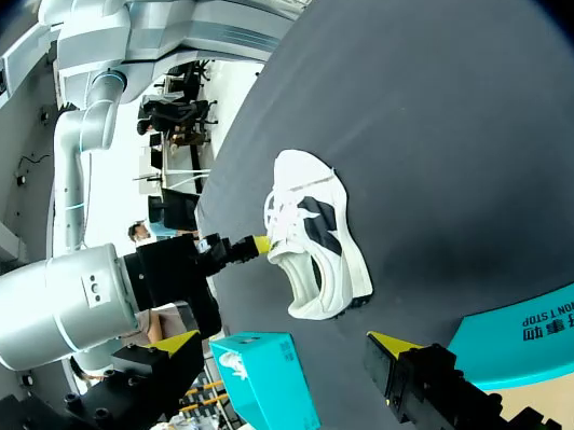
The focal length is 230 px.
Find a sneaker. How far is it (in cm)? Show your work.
Pixel: (305, 223)
Edges: (271, 244), (346, 223)
Size in pixels = √((346 − 271)² + (244 − 223)²) = 78 px
Real size ≈ 11.8 cm
Distance = focal length × real size ÷ size in pixels = 230 × 11.8 ÷ 78 = 34.8 cm
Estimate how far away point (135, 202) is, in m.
2.915
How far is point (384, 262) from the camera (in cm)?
30.1
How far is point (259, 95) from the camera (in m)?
0.492
